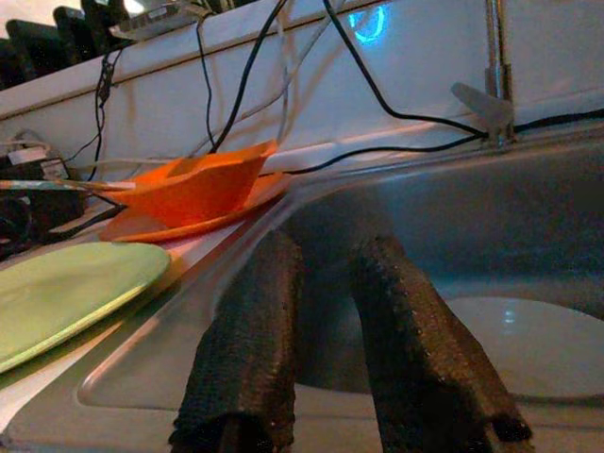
Looking at this photo, what's the depth of the spot at <494, 36>? (in centimeters) Number only.
41.0
Calculate the distance from the spot at <75, 411> to the spot at <227, 165>. (in centimeters) Number only.
24.6
between the spot at <576, 290> and the spot at <159, 269> which is further from camera
spot at <576, 290>
